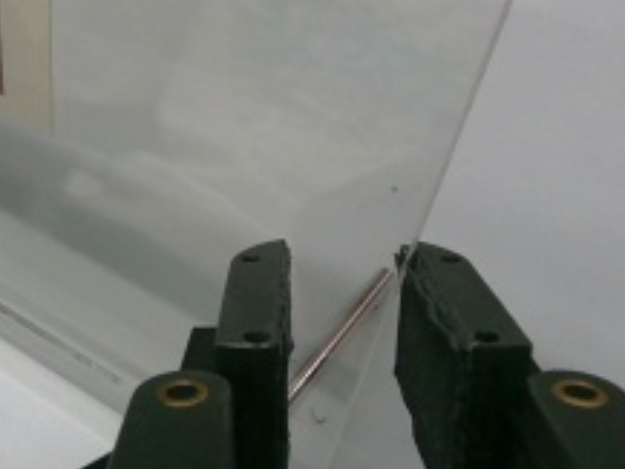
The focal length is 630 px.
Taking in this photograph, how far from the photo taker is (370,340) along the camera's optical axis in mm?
162

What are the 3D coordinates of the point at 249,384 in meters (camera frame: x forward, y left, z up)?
(0.076, 0.008, -0.018)

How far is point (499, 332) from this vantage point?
77 mm

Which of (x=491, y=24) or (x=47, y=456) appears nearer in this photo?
(x=47, y=456)

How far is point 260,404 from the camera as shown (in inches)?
3.04

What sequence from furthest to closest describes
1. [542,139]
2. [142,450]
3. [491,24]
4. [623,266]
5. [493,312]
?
[491,24], [542,139], [623,266], [493,312], [142,450]

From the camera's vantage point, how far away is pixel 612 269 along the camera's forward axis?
0.180 metres

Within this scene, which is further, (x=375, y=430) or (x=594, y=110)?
(x=594, y=110)

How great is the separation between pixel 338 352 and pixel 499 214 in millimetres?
69

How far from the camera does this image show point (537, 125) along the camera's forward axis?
216mm

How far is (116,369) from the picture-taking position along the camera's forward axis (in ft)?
0.520

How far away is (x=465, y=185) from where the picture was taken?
198 mm

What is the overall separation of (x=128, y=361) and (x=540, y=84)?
0.557 feet

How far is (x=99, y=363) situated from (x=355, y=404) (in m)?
0.067

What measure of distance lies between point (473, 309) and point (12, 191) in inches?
6.51

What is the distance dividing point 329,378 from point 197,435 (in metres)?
0.095

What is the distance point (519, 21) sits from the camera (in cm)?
25.1

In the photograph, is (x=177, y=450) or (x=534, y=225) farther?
(x=534, y=225)

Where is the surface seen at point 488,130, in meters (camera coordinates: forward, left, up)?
(0.213, -0.059, 0.035)

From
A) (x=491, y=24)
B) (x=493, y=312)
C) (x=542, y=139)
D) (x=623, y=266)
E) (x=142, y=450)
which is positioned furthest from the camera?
(x=491, y=24)

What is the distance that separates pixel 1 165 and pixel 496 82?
0.570 ft

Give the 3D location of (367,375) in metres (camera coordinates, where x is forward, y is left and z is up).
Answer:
(0.155, -0.013, -0.035)

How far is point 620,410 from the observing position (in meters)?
0.068
